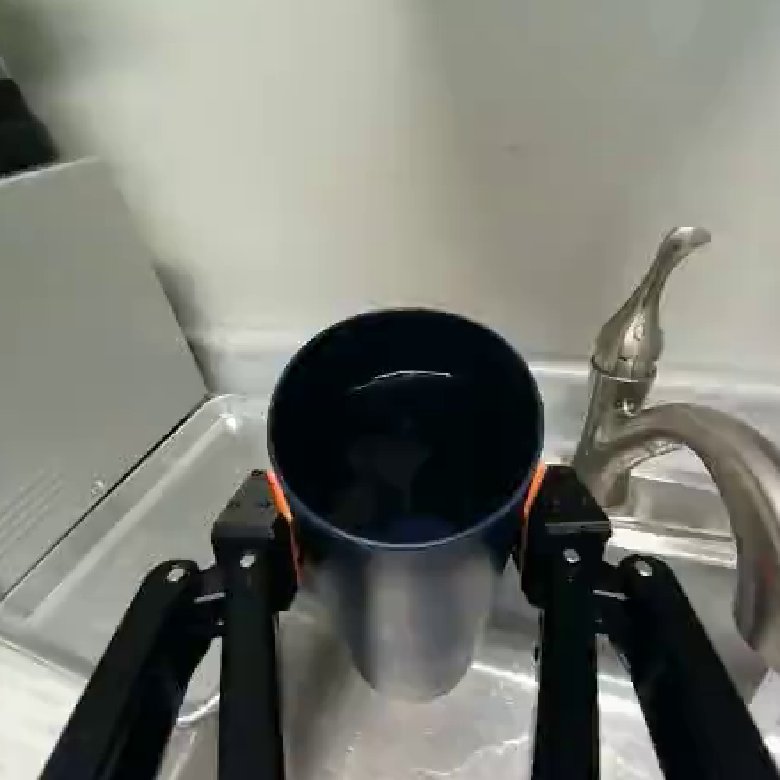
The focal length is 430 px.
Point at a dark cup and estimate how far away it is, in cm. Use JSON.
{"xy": [418, 615], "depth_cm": 11.2}
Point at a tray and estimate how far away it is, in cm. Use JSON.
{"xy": [141, 542], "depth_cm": 42.6}
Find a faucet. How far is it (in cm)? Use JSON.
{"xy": [761, 532], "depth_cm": 17.4}
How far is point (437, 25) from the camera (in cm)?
33.3
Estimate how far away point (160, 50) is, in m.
0.401
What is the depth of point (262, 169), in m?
0.441
